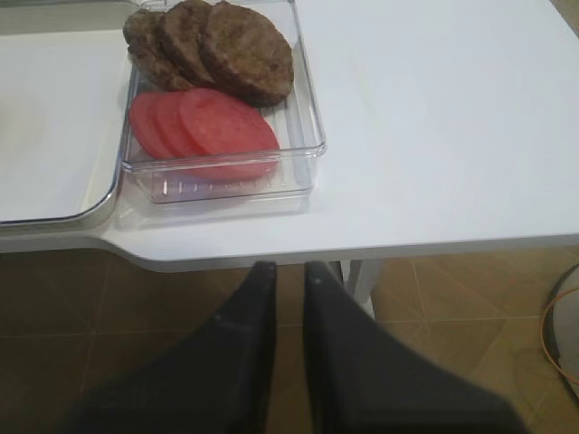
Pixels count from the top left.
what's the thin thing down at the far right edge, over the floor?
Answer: it looks like an orange cable or cord.
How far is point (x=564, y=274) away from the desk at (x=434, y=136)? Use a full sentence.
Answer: The distance of point (x=564, y=274) from the desk at (x=434, y=136) is about 101 cm.
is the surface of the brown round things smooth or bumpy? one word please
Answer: bumpy
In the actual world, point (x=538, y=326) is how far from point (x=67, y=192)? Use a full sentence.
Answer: The actual distance between point (x=538, y=326) and point (x=67, y=192) is close to 110 cm.
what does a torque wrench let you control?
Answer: it lets you control how tightly a bolt or nut is turned.
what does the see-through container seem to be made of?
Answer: it seems to be made of clear plastic.
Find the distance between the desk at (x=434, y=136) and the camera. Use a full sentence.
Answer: The z-distance from the camera to the desk at (x=434, y=136) is 37 cm.
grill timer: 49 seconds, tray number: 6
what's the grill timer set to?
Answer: 49 seconds
